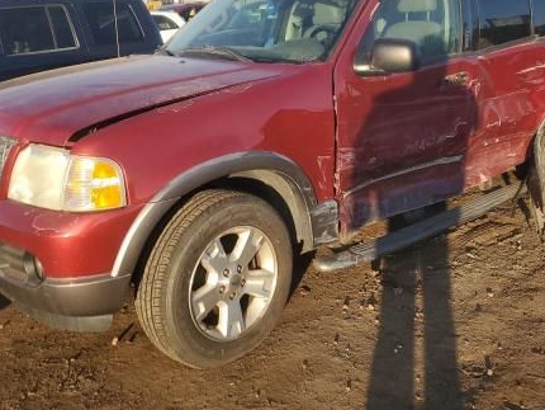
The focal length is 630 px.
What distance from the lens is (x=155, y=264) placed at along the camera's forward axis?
2.76 meters

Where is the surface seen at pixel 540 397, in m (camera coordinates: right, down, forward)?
(1.15, 0.82, 2.76)

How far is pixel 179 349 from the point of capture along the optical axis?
9.43ft

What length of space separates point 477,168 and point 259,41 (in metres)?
1.67

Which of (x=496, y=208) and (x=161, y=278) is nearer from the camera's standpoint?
(x=161, y=278)

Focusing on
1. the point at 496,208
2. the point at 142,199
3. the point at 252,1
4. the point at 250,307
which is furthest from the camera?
the point at 496,208

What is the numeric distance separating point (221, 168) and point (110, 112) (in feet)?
1.76

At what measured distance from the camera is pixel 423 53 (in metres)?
3.62

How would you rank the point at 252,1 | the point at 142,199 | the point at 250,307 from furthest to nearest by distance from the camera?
1. the point at 252,1
2. the point at 250,307
3. the point at 142,199

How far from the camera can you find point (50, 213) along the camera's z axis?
264cm

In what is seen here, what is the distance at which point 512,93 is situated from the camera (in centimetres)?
414

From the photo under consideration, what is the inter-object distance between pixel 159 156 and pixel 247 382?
3.73 feet

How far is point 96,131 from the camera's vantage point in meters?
2.61

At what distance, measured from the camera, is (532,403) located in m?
2.73

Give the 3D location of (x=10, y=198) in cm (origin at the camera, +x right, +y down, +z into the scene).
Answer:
(-117, -3, 282)

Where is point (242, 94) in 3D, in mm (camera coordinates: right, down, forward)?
(-140, -518, 2937)

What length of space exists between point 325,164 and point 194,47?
1248 millimetres

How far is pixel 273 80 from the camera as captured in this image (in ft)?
10.0

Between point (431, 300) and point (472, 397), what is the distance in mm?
880

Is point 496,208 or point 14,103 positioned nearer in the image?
point 14,103

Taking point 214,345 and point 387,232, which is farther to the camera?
point 387,232

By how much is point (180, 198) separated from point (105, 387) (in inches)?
38.1

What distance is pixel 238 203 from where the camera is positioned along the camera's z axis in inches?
115
